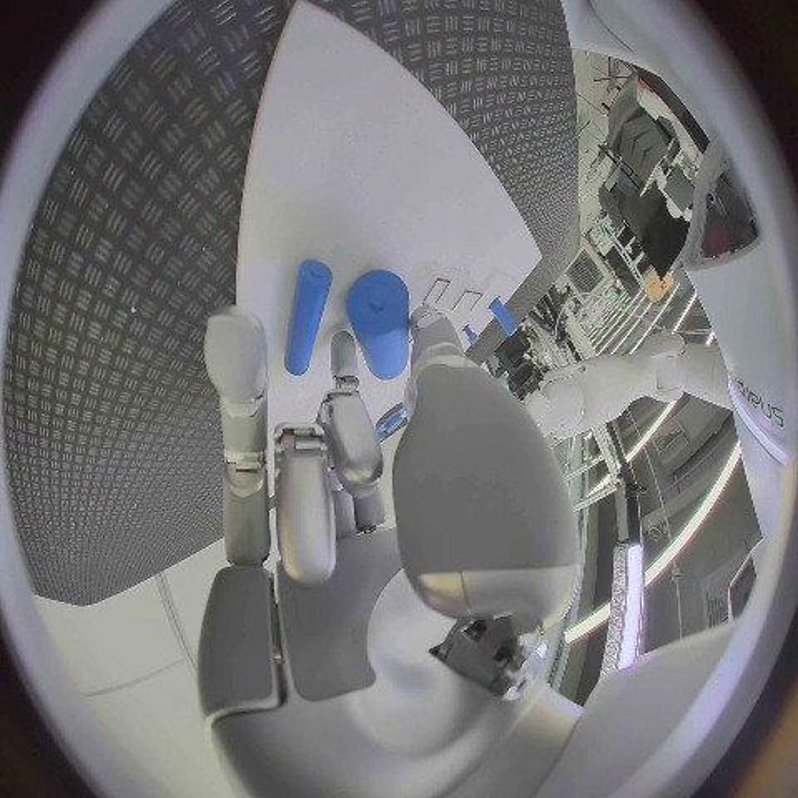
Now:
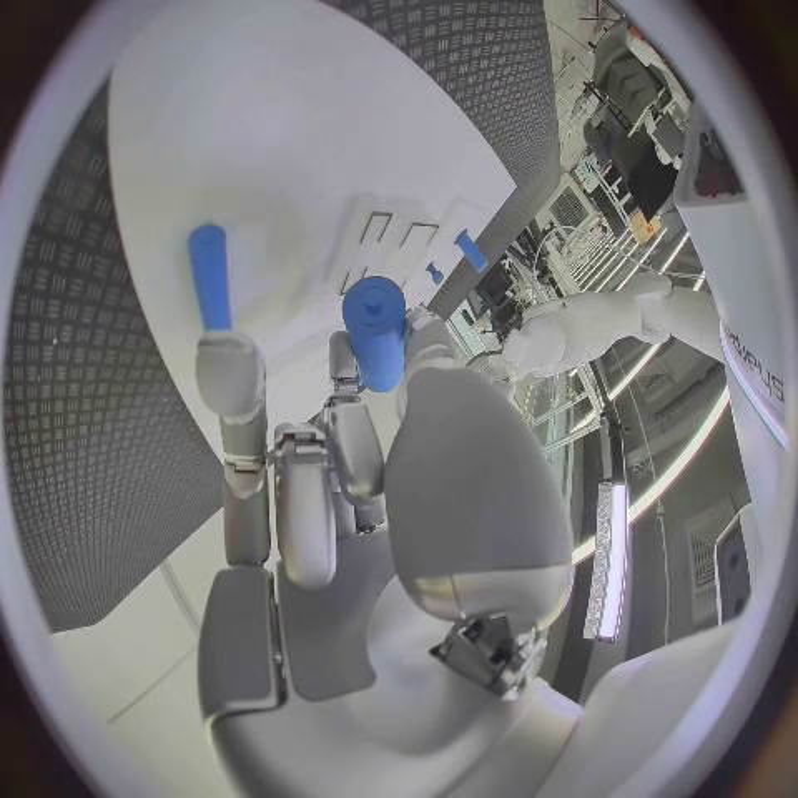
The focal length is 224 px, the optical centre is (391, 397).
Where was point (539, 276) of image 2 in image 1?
[557, 340]
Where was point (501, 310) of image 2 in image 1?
[518, 371]
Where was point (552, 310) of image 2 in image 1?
[572, 373]
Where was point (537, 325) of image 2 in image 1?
[557, 387]
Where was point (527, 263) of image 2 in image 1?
[546, 327]
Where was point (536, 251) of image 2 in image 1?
[555, 316]
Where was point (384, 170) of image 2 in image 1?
[450, 243]
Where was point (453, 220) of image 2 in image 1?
[490, 287]
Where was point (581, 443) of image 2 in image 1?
[596, 508]
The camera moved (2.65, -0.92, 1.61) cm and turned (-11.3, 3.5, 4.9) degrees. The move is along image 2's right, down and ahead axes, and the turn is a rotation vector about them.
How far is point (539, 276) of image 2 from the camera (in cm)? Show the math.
In image 1: (557, 340)
Lens distortion: too large to triangulate
Depth by eye ≈ 62.8 cm
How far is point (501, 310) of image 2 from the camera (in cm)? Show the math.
In image 1: (518, 371)
Lens distortion: too large to triangulate
Depth by eye ≈ 166.9 cm
